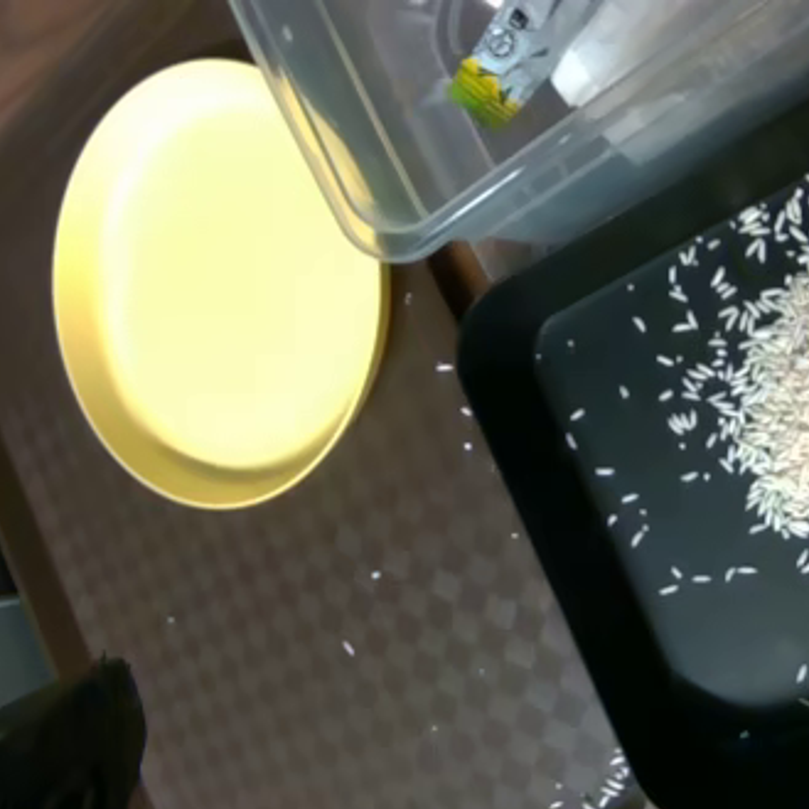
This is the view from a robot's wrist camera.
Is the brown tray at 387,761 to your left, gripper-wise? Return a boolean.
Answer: true
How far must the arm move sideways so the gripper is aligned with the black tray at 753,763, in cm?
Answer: My estimate is 8cm right.
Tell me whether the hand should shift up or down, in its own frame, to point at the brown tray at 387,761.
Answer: It's down.
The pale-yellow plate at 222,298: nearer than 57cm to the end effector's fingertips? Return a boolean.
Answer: true
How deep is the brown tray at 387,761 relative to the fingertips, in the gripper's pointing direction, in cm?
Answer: About 18cm, forward only.
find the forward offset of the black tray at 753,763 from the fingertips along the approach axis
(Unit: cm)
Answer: About 13cm, forward only.
